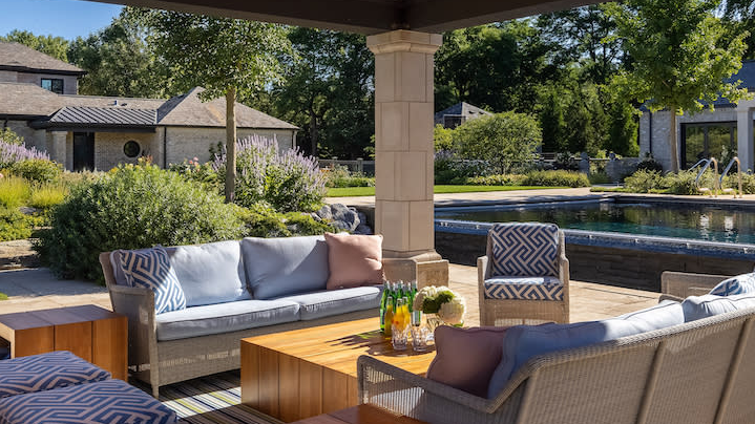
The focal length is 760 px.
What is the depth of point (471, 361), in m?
2.586
